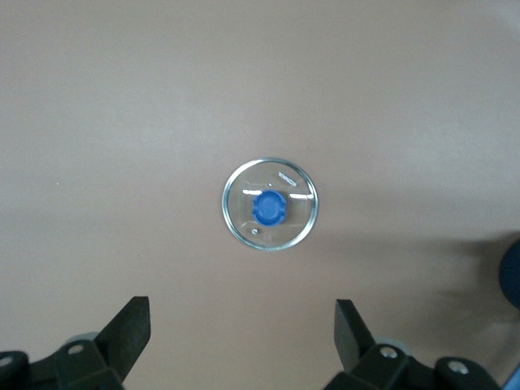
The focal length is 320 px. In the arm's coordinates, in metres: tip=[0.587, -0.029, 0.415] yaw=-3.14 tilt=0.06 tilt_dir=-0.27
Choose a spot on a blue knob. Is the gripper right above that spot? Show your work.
Blue knob: pixel (270, 205)
Spot straight below the gripper: (268, 220)
Offset right in the picture ≈ 0.003 m
Offset up in the picture ≈ 0.025 m
Picture right, in the arm's axes = (cos(yaw), sin(yaw)) = (cos(-3.14), sin(-3.14)) = (-1.000, -0.002)
Picture up, in the arm's axes = (-sin(yaw), cos(yaw)) = (0.002, -1.000)
Move = offset right · picture right + offset up · picture up = 0.003 · (-1.000, -0.002) + 0.025 · (0.002, -1.000) = (-0.003, -0.025) m
Target = tip + move = (0.587, -0.029) + (-0.003, -0.025) = (0.584, -0.054) m
Distance to move = √((-0.003)² + (-0.025)²) = 0.025 m
Lined up (within 0.02 m)? 0.025 ≥ 0.02, so no
